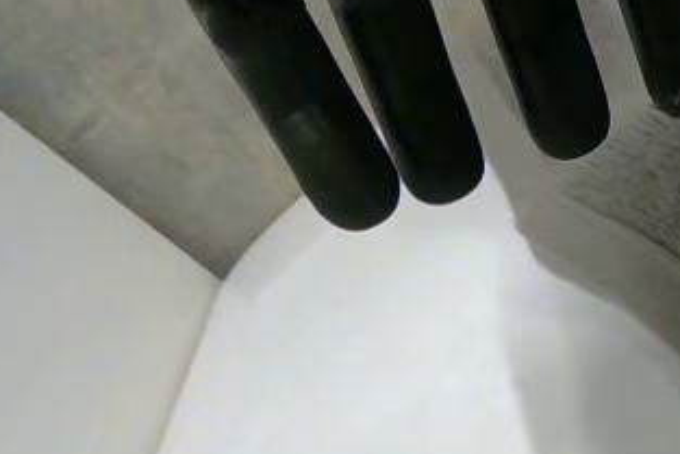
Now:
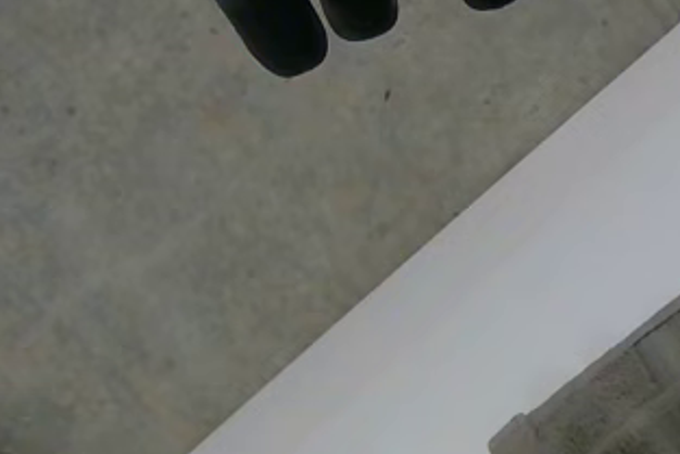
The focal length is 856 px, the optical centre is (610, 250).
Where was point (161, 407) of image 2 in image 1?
[265, 159]
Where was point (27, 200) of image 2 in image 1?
out of view
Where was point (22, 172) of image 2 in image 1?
out of view
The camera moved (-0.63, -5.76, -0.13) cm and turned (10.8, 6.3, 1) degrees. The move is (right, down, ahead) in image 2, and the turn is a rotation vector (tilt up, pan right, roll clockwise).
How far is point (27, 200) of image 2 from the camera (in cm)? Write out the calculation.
Match in image 1: out of view, so can't triangulate
Depth ≈ 54.3 cm
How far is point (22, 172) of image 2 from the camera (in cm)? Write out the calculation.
Match in image 1: out of view, so can't triangulate
Depth ≈ 53.9 cm
